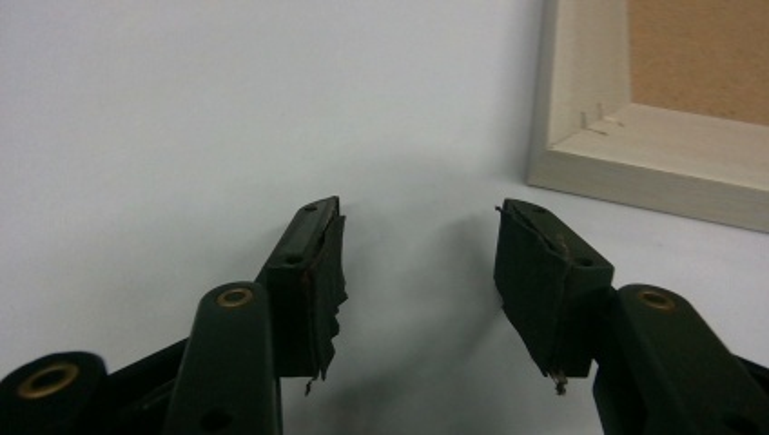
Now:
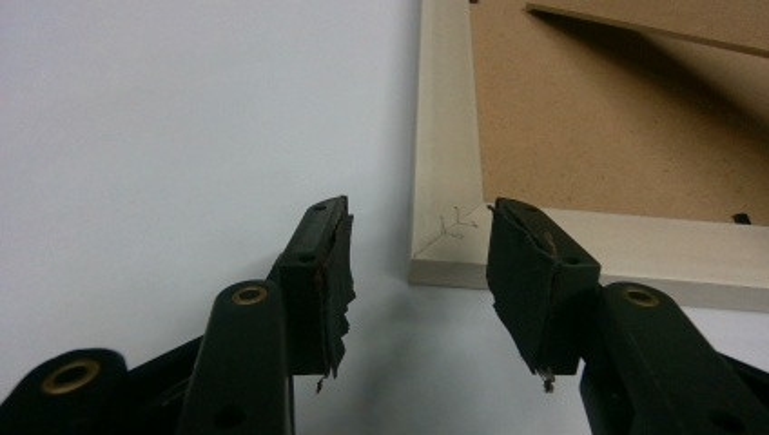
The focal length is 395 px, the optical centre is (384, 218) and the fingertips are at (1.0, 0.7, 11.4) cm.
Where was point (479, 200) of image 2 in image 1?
[626, 99]
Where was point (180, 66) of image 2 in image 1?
out of view
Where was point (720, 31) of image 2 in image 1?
out of view
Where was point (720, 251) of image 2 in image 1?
out of view
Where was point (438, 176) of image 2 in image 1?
[579, 72]
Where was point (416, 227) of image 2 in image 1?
[553, 119]
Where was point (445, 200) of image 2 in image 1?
[587, 96]
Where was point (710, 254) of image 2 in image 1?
out of view
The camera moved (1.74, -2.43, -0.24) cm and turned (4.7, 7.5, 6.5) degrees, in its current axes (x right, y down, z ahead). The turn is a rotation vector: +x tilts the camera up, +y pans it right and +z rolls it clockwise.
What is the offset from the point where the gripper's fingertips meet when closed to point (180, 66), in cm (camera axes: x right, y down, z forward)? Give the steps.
Same point in image 1: out of view, so can't triangulate
Estimated depth ≈ 18.6 cm
Right of the camera = (x − centre x) × depth ÷ focal length = (180 − 384) × 18.6 ÷ 395 = -9.6 cm
Down from the camera = (y − centre y) × depth ÷ focal length = (66 − 218) × 18.6 ÷ 395 = -7.2 cm
From the fingertips = (right, down, depth) − fingertips = (-9.6, -7.2, 18.6) − (1.0, 0.7, 11.4) = (-10.6, -7.9, 7.2) cm
If I closed now, would that point be between the fingertips? no
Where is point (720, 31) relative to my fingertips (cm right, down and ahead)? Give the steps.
Same point in image 1: out of view, so can't triangulate
Estimated depth ≈ 14.7 cm
Right of the camera = (x − centre x) × depth ÷ focal length = (720 − 384) × 14.7 ÷ 395 = 12.5 cm
Down from the camera = (y − centre y) × depth ÷ focal length = (31 − 218) × 14.7 ÷ 395 = -7.0 cm
From the fingertips = (right, down, depth) − fingertips = (12.5, -7.0, 14.7) − (1.0, 0.7, 11.4) = (11.5, -7.7, 3.3) cm
If I closed now, would that point be between the fingertips? no
